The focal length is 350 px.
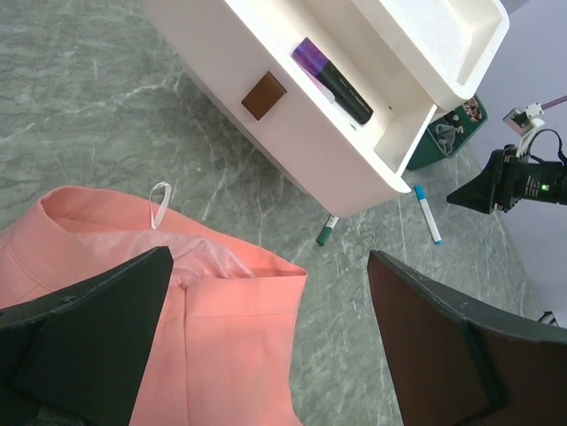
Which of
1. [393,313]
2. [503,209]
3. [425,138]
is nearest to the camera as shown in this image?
[393,313]

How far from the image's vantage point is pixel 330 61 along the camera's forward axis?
1.148 ft

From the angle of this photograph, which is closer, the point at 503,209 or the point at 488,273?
the point at 503,209

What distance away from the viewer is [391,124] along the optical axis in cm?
38.8

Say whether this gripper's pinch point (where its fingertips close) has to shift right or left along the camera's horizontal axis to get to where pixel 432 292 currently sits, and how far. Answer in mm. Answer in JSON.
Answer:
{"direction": "right", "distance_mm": 48}

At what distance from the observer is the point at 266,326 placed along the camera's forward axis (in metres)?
0.37

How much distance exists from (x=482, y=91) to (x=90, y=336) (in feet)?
3.45

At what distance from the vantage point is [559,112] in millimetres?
781

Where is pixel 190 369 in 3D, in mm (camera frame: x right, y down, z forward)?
(-83, 140, 313)

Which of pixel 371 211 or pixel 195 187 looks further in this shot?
pixel 371 211

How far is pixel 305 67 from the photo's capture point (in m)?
0.34

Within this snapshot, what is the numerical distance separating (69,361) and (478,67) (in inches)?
16.72

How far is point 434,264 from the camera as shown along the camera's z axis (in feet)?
2.12

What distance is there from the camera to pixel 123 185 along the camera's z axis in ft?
1.24

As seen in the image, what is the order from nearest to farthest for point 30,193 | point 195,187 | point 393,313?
point 393,313
point 30,193
point 195,187

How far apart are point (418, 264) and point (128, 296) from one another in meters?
0.59

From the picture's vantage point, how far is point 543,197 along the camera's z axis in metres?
0.51

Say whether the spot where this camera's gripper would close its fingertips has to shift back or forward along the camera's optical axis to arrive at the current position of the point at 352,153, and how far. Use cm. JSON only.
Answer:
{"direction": "forward", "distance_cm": 11.8}

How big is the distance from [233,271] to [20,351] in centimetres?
32.6

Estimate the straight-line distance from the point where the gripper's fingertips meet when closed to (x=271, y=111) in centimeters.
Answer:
16.5

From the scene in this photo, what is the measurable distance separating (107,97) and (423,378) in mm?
429

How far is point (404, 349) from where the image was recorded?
106 mm

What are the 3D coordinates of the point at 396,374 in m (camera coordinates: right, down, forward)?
(0.038, 0.053, 0.114)

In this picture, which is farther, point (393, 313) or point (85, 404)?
point (393, 313)

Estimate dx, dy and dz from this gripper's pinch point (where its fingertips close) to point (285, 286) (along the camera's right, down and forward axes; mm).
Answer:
(10, 60, 230)

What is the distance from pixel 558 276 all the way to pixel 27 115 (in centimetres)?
107.0

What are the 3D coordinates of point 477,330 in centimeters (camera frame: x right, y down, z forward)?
(3.8, 2.3, 6.8)
